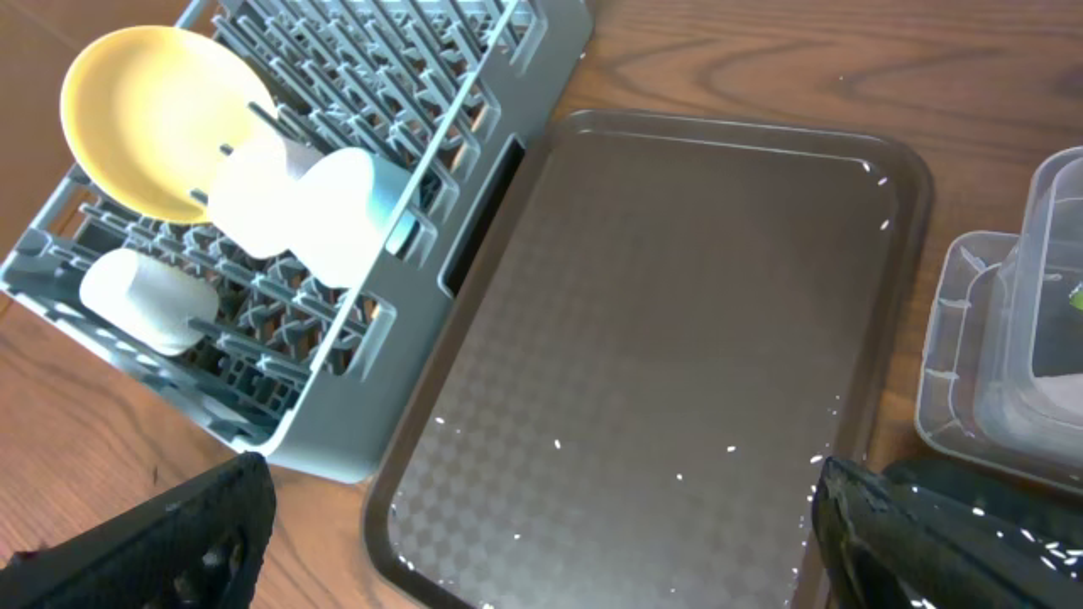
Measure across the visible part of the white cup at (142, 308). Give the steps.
True size ≈ 6.5 cm
Opposite edges: (130, 334), (165, 264)
Size in the image = √((165 − 130)² + (334 − 264)²) = 78 px
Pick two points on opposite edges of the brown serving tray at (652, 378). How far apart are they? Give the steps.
True size ≈ 29.9 cm
Opposite edges: (450, 316), (868, 429)
Size in the image = √((868 − 450)² + (429 − 316)²) = 433 px
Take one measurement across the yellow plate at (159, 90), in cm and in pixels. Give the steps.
True size ≈ 17.7 cm
Opposite edges: (107, 192), (207, 37)
Size in the image = √((207 − 107)² + (192 − 37)²) = 184 px
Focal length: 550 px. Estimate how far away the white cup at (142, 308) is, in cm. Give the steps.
Depth = focal length × true size / size in the image = 550 × 6.5 / 78 = 45.8 cm
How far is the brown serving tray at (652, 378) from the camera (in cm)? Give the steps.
Depth = focal length × true size / size in the image = 550 × 29.9 / 433 = 38.0 cm
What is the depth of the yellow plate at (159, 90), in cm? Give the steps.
Depth = focal length × true size / size in the image = 550 × 17.7 / 184 = 52.9 cm
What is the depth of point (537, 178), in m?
0.482
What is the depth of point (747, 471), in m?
0.335
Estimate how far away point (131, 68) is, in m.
0.506
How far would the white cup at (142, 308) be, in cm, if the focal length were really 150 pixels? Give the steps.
Depth = focal length × true size / size in the image = 150 × 6.5 / 78 = 12.5 cm
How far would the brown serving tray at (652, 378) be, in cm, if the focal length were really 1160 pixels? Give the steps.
Depth = focal length × true size / size in the image = 1160 × 29.9 / 433 = 80.1 cm
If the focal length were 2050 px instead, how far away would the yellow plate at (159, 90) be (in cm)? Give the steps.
Depth = focal length × true size / size in the image = 2050 × 17.7 / 184 = 197.2 cm
